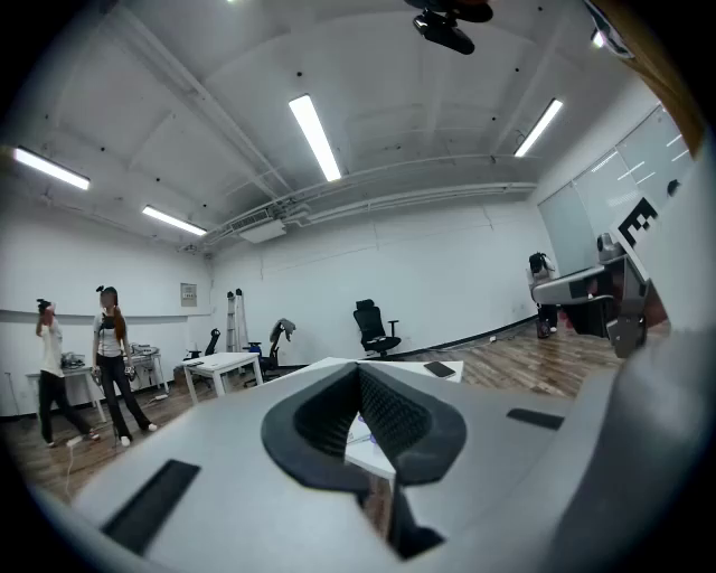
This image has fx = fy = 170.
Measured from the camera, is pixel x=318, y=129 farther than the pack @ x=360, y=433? Yes
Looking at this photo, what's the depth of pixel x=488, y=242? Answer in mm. Around 2877mm.
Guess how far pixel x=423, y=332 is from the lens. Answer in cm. Approximately 291.7cm.
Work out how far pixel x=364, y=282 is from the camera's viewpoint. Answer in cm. About 320.7cm.
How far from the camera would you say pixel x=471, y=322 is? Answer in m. 2.777m from the camera.
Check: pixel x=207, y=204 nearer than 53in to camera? No
